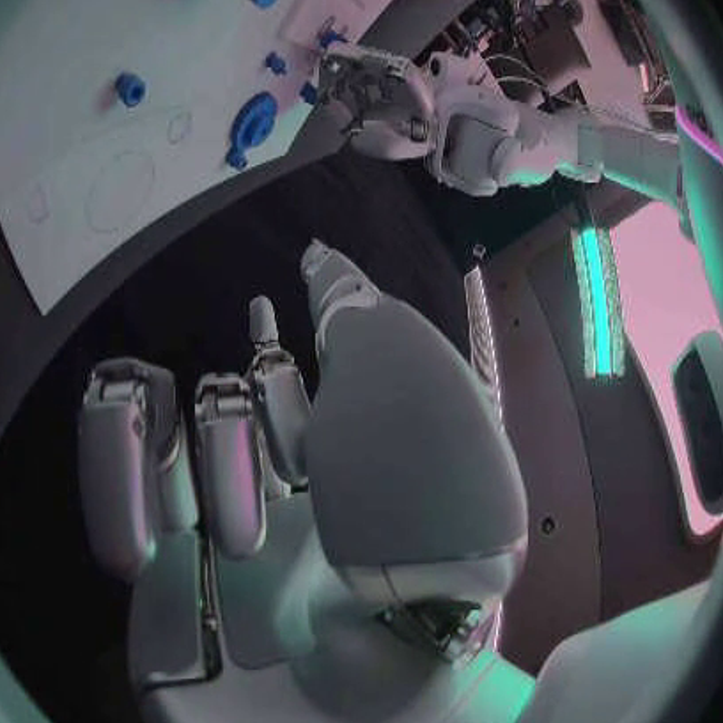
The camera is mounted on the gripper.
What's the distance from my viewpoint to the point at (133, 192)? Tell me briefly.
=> The point at (133, 192) is at a depth of 4.5in.
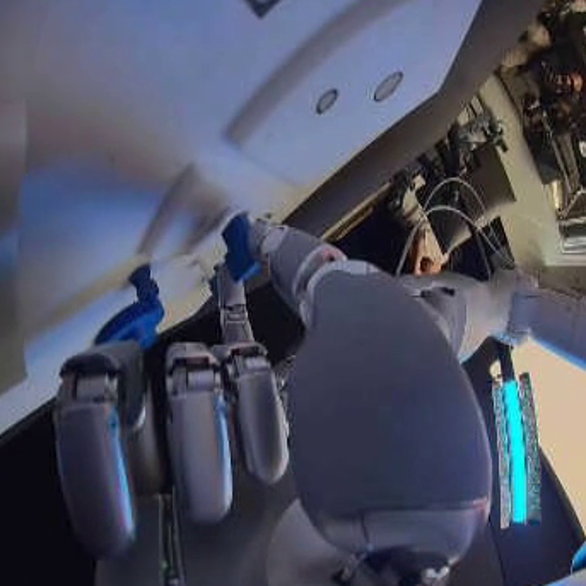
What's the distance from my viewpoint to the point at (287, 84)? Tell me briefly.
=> The point at (287, 84) is at a depth of 3.0in.
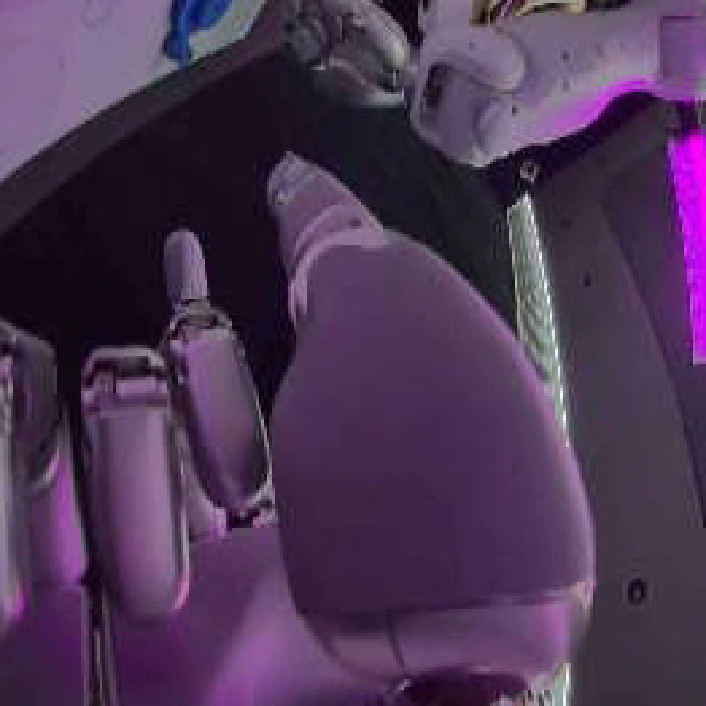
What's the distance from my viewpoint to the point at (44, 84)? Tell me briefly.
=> The point at (44, 84) is at a depth of 4.9in.
